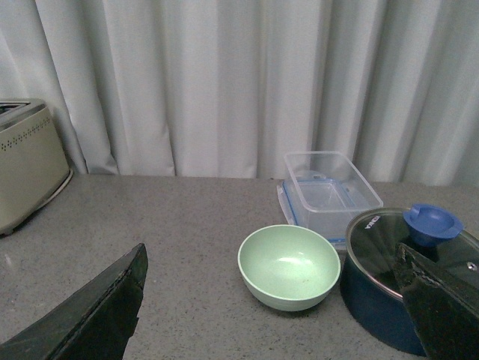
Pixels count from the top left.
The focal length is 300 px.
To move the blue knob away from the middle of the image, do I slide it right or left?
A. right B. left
A. right
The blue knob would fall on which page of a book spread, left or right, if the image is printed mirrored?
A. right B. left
B. left
